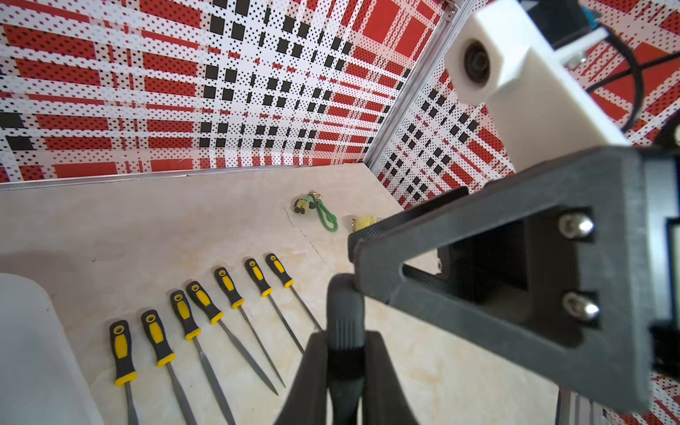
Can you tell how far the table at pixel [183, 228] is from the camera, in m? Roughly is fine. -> about 0.38 m
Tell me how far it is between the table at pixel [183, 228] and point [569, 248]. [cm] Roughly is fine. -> about 45 cm
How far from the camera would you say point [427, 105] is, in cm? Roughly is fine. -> about 70 cm
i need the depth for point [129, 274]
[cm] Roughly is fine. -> about 31 cm
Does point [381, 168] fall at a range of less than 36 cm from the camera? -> no
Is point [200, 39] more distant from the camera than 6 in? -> yes
